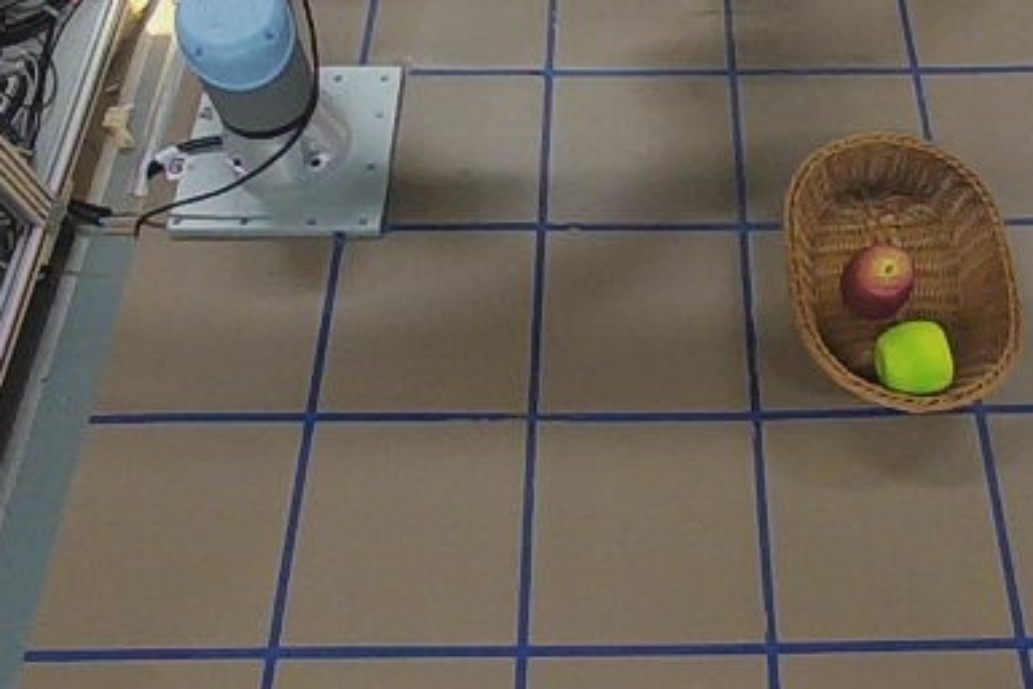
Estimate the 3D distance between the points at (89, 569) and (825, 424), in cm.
76.1
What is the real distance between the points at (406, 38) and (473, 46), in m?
0.092
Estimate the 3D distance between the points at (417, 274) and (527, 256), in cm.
12.9
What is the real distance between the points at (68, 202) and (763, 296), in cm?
159.8
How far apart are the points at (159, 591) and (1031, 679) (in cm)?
84.5
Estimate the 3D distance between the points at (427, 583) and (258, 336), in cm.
35.0
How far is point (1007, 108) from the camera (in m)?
1.264
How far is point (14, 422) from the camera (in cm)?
191.8
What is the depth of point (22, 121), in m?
2.037
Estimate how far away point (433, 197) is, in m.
1.210
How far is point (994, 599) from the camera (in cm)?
96.9
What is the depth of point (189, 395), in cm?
107.8
